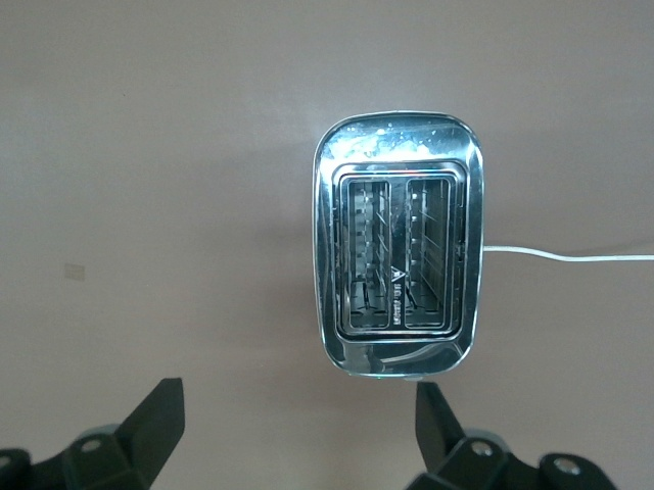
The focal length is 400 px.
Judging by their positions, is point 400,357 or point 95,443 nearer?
point 95,443

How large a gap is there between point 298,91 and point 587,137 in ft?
1.243

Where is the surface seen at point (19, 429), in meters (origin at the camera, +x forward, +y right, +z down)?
(0.620, -0.489, 0.289)

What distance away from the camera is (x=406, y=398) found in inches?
23.25

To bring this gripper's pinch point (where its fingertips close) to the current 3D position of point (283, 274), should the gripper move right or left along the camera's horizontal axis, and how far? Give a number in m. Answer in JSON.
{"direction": "left", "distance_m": 0.054}

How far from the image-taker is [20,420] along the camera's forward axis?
0.617 meters

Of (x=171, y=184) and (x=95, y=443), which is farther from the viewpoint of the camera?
(x=171, y=184)

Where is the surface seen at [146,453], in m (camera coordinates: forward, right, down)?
(0.123, -0.057, 0.065)

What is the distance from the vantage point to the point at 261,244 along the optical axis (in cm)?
55.3

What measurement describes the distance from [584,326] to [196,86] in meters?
0.628

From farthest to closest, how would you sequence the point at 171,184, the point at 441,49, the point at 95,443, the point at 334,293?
the point at 171,184 → the point at 441,49 → the point at 334,293 → the point at 95,443

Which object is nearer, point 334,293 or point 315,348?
point 334,293

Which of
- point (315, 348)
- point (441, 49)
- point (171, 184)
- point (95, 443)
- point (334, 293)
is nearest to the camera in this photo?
point (95, 443)

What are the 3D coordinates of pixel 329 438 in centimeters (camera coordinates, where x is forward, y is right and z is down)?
(60.8, 0.0, 29.7)

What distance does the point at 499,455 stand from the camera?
10.2 centimetres

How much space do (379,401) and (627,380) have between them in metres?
0.363

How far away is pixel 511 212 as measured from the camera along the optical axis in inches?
20.92

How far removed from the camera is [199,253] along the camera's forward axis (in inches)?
21.96

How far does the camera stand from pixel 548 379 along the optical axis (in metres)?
0.576

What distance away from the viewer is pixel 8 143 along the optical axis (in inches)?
21.13

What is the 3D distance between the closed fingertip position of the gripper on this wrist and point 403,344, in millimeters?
233

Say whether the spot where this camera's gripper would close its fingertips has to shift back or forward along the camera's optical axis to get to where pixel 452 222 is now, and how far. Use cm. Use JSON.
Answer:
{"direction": "forward", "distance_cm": 19.8}

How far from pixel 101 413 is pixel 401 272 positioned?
21.14 inches

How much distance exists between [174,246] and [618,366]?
662mm

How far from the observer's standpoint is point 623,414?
1.913 feet

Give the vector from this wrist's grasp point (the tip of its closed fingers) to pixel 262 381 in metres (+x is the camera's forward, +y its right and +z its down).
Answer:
(0.429, -0.091, 0.143)

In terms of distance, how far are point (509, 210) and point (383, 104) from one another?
22.0 centimetres
